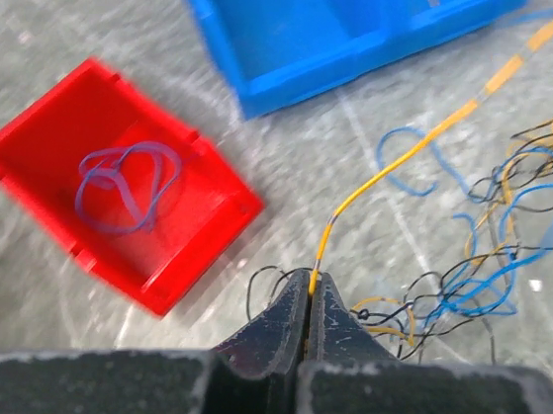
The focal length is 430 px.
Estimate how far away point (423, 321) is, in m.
0.341
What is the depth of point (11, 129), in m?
0.319
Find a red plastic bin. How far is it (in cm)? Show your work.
Position in the image: (94, 114)
Endpoints: (39, 100), (208, 266)
Apparent size = sqrt((208 - 39)^2 + (266 - 100)^2) = 237 px
Real size ≈ 18.4 cm
Distance = focal length * real size / apparent size = 430 * 18.4 / 237 = 33.4 cm
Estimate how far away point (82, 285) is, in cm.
35.7
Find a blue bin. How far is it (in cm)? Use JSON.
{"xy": [295, 40], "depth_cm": 44.0}
